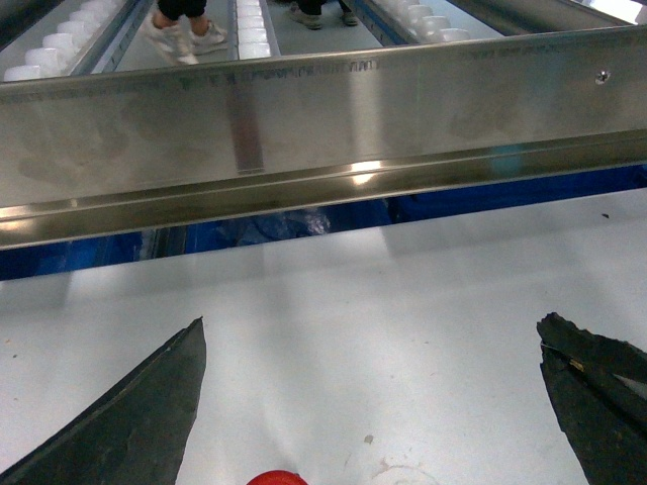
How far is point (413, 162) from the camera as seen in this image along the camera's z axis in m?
0.269

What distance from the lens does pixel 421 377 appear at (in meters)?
0.286

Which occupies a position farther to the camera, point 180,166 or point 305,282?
point 305,282

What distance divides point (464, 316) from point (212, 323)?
0.192 m

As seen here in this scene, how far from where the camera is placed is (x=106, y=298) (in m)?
0.324

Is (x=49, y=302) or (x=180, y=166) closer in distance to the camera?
(x=180, y=166)

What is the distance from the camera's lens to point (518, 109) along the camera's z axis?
248 millimetres

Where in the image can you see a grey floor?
(313, 35)

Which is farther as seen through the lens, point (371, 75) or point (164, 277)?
point (164, 277)

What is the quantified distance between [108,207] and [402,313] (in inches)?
8.54

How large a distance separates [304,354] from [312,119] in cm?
16.3

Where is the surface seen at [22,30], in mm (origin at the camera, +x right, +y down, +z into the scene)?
(-304, -220, 403)

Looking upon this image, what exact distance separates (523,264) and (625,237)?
0.106 m

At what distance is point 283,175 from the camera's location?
0.252 meters

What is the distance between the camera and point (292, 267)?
0.343m

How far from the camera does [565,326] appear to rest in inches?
3.56

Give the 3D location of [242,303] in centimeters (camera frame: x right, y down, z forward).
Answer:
(-7.1, 4.0, 32.1)

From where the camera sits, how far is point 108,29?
1.273ft
